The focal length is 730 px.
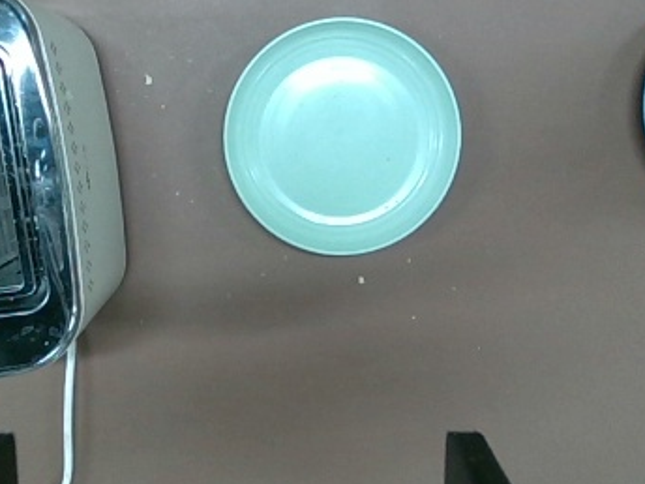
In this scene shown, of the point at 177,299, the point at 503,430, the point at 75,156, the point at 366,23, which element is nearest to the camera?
the point at 75,156

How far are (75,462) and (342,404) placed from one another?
24.4cm

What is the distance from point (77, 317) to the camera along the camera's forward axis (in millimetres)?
458

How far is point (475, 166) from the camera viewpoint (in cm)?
64.1

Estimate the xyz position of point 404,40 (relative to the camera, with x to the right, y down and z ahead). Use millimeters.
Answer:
(67, -168, 596)

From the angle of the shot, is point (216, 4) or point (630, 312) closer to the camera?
point (216, 4)

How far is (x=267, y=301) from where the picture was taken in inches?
25.42

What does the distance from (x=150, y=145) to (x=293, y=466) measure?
12.38 inches

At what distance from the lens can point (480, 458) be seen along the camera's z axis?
140mm

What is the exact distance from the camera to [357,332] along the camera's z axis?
0.66m

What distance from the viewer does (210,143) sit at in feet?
2.02

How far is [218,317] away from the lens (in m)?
0.65

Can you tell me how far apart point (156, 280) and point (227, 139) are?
0.14 metres

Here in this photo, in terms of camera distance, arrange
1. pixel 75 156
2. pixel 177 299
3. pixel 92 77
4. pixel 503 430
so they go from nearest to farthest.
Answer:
pixel 75 156
pixel 92 77
pixel 177 299
pixel 503 430

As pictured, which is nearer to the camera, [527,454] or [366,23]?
[366,23]

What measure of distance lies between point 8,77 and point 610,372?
1.852 feet

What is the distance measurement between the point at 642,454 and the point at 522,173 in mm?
287

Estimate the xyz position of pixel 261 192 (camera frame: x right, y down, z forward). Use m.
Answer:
(-0.052, -0.043, 0.616)

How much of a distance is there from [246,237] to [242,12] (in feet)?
0.63

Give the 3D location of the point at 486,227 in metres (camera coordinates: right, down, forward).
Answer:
(0.144, -0.013, 0.652)

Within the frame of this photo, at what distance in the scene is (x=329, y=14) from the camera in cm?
60.7

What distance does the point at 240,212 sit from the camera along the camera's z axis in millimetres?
630

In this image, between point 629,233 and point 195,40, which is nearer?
point 195,40
